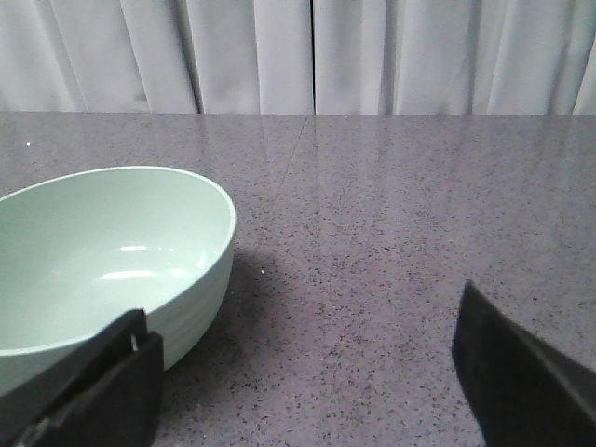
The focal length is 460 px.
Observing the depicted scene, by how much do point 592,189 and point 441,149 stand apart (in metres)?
0.173

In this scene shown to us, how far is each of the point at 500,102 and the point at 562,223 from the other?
293 mm

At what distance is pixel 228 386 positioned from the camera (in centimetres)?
30.5

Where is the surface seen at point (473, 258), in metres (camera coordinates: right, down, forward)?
(0.157, 0.040, 0.405)

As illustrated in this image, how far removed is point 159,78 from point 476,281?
1.943 ft

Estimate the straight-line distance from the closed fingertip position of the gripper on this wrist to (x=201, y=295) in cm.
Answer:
15.5

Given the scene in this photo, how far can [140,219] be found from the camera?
1.278 ft

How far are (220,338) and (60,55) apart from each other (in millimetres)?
637

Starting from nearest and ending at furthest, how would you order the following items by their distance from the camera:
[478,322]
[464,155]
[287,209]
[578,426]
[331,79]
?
[578,426]
[478,322]
[287,209]
[464,155]
[331,79]

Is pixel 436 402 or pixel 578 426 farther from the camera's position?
pixel 436 402

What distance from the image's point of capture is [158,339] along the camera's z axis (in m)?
0.117

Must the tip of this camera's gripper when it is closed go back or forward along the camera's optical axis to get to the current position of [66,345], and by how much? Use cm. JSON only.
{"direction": "forward", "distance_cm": 10.0}

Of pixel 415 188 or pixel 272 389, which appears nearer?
pixel 272 389

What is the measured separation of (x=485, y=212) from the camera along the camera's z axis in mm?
465

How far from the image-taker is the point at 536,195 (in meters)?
0.489

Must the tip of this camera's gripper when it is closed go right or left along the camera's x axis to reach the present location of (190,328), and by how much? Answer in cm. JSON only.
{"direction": "left", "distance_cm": 6.4}

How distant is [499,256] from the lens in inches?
15.99

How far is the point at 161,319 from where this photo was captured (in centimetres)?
23.9

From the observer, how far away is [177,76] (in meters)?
0.746

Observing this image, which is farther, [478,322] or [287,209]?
[287,209]

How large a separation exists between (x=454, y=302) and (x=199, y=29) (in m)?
0.559

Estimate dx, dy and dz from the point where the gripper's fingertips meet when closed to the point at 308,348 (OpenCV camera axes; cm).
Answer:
(0.7, 6.5, 21.2)

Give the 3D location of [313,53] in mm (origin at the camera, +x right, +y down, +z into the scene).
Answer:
(28, -243, 702)

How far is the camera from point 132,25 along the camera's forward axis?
709 mm

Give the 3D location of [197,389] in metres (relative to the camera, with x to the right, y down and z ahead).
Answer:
(-0.064, 0.117, 0.304)

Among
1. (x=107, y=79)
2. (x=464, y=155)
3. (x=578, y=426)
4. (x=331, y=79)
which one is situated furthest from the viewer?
(x=107, y=79)

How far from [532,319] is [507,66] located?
0.433 metres
